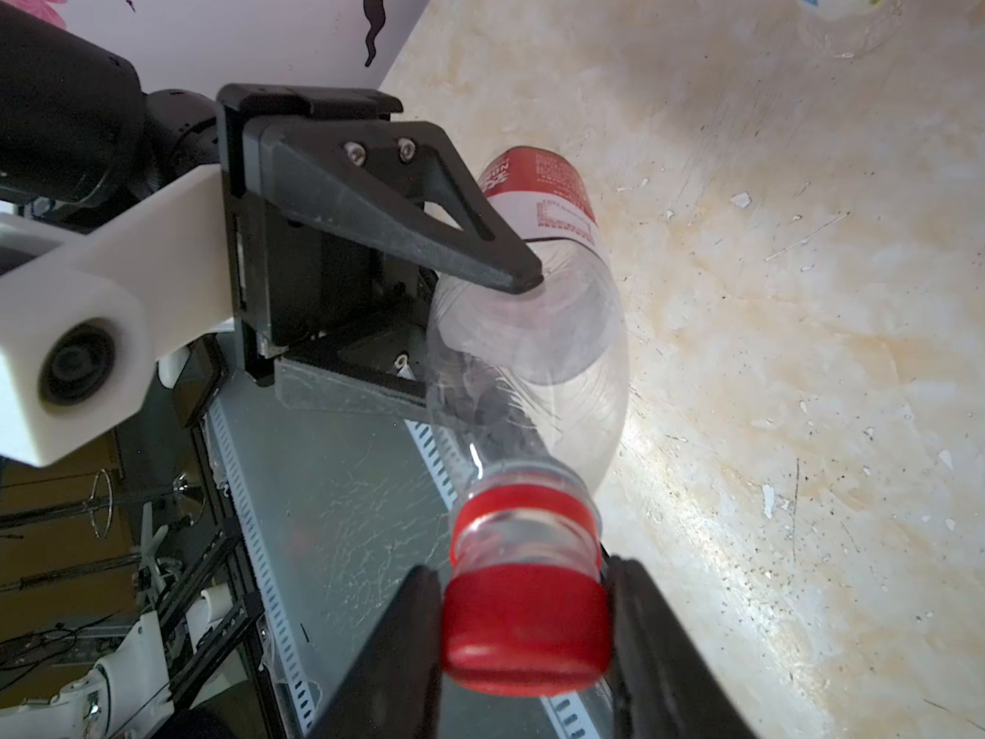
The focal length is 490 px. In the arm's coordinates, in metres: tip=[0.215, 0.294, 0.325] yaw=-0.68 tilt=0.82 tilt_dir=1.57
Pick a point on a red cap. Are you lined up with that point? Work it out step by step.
Red cap: pixel (526, 638)
Where the gripper would land if lowered straight down: (526, 589)
Gap right in the picture ≈ 0.010 m
Gap up in the picture ≈ 0.000 m
Picture right, in the arm's axes = (cos(yaw), sin(yaw)) = (cos(-0.68), sin(-0.68)) = (0.778, -0.629)
Picture up, in the arm's axes = (-sin(yaw), cos(yaw)) = (0.629, 0.778)
Move = gap right × picture right + gap up × picture up = 0.010 × (0.778, -0.629) + 0.000 × (0.629, 0.778) = (0.008, -0.006) m
Target = tip + move = (0.215, 0.294) + (0.008, -0.006) = (0.223, 0.288) m
Distance to move = √(0.008² + (-0.006)²) = 0.010 m
Lined up (within 0.02 m)? 0.010 < 0.02, so yes
